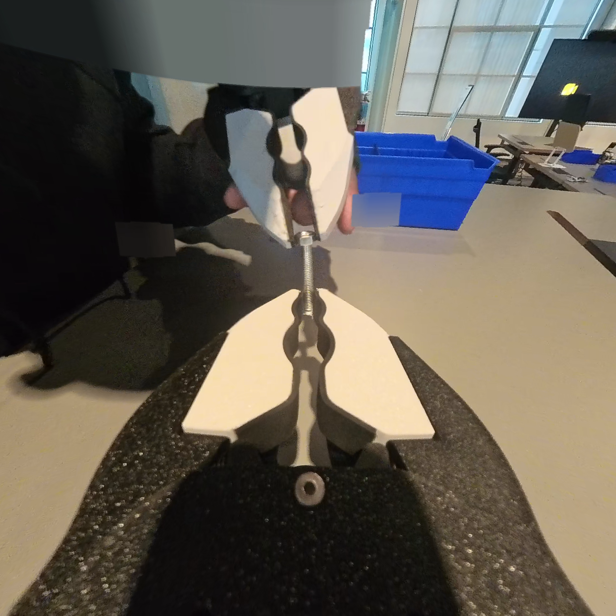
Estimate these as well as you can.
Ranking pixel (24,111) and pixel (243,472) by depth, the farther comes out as pixel (24,111).
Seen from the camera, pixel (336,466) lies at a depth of 16.0cm.
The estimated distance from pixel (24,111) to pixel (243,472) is 28.1cm.
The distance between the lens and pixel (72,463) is 15.7cm.
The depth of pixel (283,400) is 6.9cm.
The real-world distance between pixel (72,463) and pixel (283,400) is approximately 17.7cm.
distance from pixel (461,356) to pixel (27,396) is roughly 34.1cm
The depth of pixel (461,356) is 22.6cm.
